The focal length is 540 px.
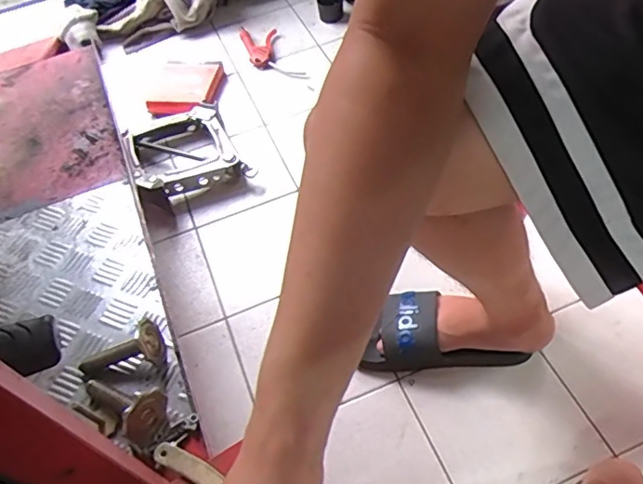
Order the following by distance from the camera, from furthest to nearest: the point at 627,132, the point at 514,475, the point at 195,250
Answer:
1. the point at 195,250
2. the point at 514,475
3. the point at 627,132

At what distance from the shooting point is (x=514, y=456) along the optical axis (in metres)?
0.69

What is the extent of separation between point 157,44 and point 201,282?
65.4cm

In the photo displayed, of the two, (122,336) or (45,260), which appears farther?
(45,260)

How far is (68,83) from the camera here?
92.1 cm

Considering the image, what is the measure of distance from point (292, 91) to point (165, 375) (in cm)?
71.4

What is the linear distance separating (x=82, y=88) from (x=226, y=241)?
1.129ft

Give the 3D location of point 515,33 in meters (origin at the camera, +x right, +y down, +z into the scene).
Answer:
(0.127, -0.137, 0.358)

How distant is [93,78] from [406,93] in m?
0.80

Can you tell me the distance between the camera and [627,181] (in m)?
0.37

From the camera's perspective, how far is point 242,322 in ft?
2.73

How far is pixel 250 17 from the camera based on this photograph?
130.4cm

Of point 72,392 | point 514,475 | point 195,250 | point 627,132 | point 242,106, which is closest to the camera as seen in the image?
point 627,132

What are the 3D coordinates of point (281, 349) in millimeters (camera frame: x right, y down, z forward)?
(-22, 58, 292)

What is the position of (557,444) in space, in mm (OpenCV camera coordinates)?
(298, 255, 686)

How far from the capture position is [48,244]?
72.2cm

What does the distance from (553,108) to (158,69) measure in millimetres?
1004

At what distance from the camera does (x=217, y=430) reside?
0.74m

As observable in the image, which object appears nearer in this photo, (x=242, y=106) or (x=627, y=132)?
(x=627, y=132)

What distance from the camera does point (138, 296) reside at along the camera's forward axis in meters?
0.66

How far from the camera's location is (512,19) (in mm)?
365

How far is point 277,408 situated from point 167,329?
0.39m

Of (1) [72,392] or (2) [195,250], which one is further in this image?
(2) [195,250]
